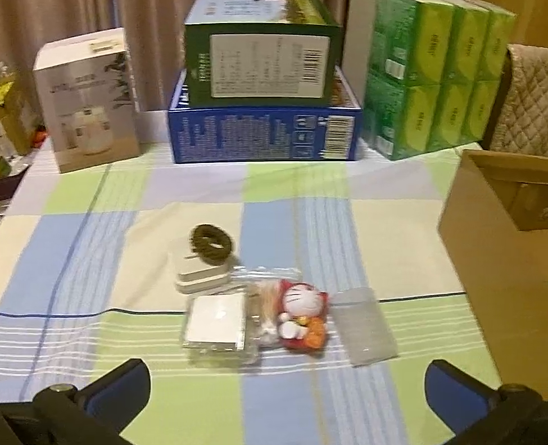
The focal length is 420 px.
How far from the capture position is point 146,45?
4.676 feet

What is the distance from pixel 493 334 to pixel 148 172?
19.88 inches

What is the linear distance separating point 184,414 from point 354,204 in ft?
1.160

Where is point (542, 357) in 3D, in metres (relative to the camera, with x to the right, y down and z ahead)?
(0.234, 0.113, 0.298)

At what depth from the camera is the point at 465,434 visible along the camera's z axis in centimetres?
6.8

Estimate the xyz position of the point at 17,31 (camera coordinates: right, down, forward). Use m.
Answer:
(-0.993, -0.764, 1.284)

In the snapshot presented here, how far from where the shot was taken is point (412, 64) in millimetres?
549

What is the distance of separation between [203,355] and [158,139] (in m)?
0.411

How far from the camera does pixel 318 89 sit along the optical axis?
0.560m

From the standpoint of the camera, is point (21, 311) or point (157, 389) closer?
point (157, 389)

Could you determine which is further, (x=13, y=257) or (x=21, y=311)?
(x=13, y=257)

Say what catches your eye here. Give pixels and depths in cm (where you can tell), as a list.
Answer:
- glossy red-white cat toy (301, 322): 38.4 cm
- dark ring (211, 243)
- clear sleeve (366, 334)
- table (86, 266): 46.3 cm

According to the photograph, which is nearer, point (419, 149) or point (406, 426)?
point (406, 426)

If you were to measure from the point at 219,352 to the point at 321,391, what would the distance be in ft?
0.332

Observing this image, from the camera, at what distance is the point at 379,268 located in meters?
0.480

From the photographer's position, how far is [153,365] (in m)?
0.374

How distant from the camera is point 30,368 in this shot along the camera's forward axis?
357 millimetres

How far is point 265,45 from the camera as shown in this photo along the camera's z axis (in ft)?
1.674
